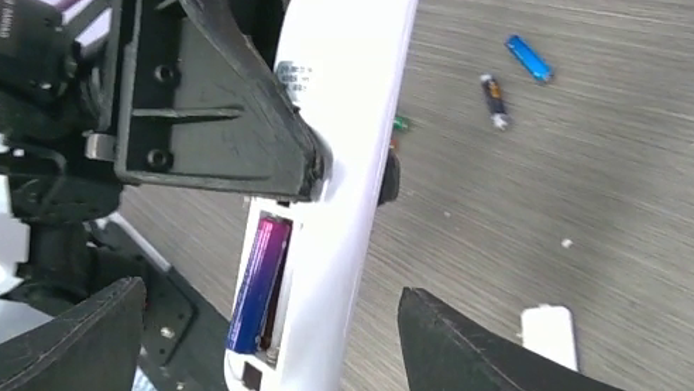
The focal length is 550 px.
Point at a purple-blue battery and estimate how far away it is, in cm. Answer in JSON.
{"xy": [264, 271], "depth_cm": 16.5}
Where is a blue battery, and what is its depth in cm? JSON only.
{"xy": [518, 45], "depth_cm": 36.7}
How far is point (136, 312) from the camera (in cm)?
14.4
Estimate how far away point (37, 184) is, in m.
0.31
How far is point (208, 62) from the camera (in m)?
0.18
